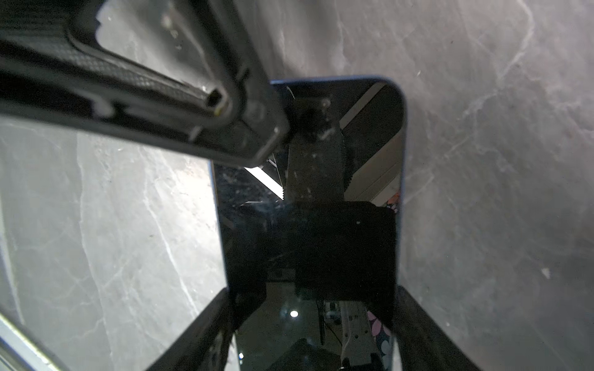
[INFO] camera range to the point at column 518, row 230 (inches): 4.5
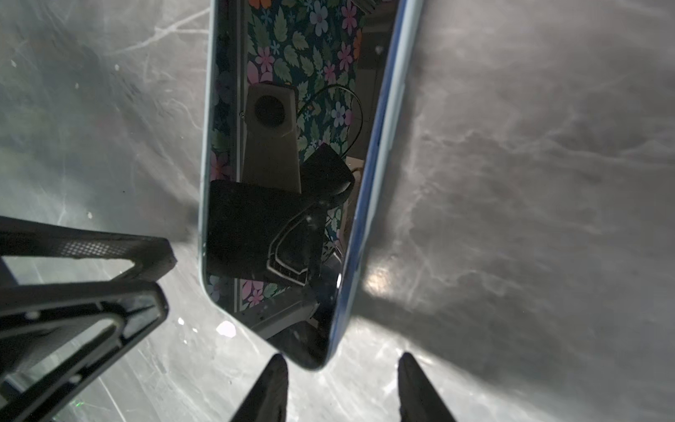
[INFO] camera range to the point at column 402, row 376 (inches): 3.4
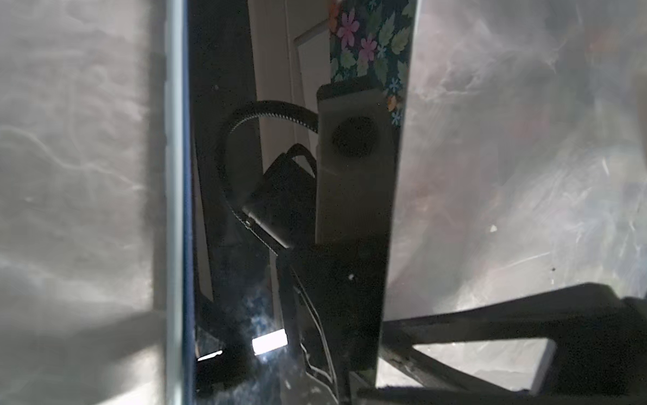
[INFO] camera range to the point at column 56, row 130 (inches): 2.9
